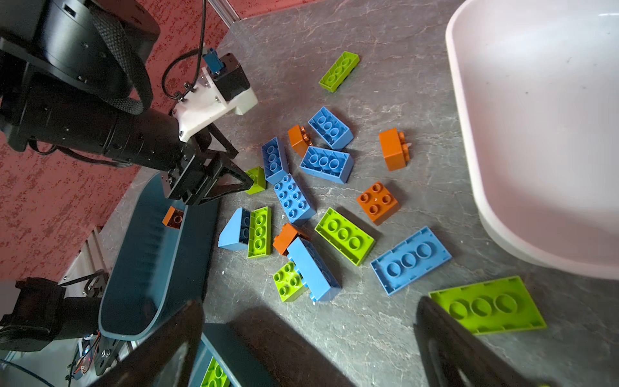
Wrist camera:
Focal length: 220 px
> Does the blue brick at (420, 253) have to shift right or left so it's in the horizontal middle of the photo?
[a] right
[b] left
[b] left
> Keeping the blue brick at (420, 253) where it is, which way must the white tub at (534, 53) be moved to reach it, right or left?
[a] right
[b] left
[b] left
> With the white tub at (534, 53) as the reference, is the green brick at (336, 229) to its left or right in the image?
[a] right
[b] left
[b] left
> Does a forward move of 4.1 centimeters take the gripper's fingertips past the blue brick at (420, 253)?
[a] No
[b] Yes
[a] No
> Looking at the photo, should the gripper move up or down to decrease its distance from the white tub at (534, 53)?
[a] up
[b] down
[a] up
> Up or down in the image: which way must the blue brick at (420, 253) move to reach the white tub at (534, 53)?
[a] down
[b] up
[b] up
